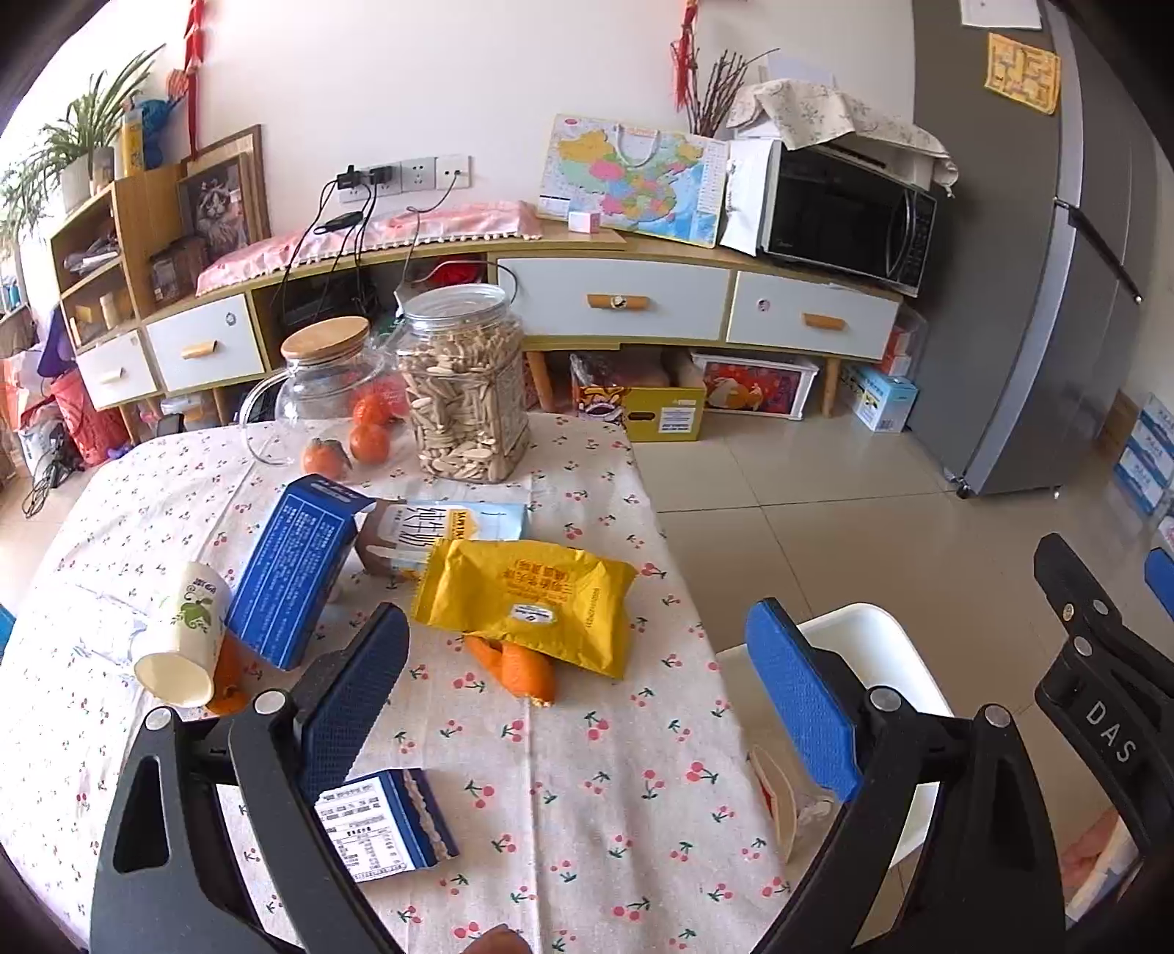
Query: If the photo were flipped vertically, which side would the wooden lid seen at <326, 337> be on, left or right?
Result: left
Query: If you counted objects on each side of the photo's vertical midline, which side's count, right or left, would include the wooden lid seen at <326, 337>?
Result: left
